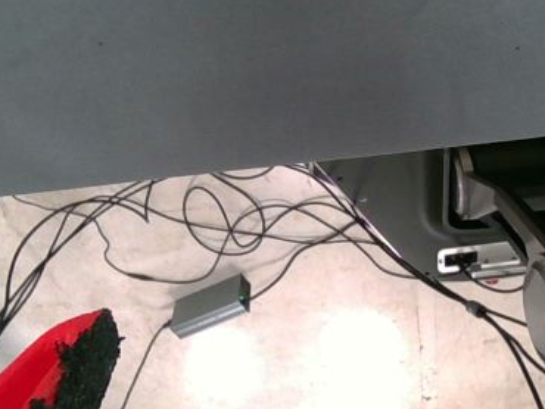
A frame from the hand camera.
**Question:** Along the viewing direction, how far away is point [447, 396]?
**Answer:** Maybe 172.8 cm.

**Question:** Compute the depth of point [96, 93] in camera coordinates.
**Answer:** 22.5 cm.

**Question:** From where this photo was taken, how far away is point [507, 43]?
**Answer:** Roughly 21.0 cm from the viewpoint.

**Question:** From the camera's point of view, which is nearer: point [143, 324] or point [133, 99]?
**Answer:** It looks like point [133, 99] is nearer.

